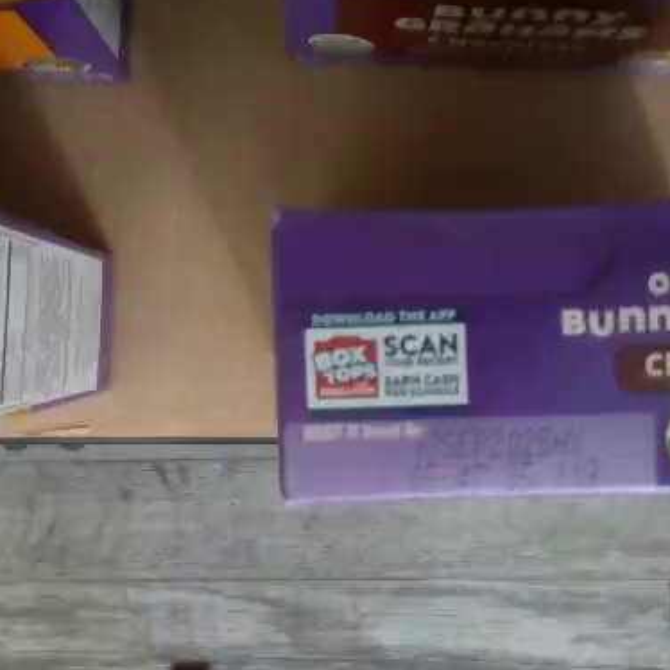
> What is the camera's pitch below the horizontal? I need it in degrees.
87 degrees
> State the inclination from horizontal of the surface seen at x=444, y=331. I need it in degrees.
4 degrees
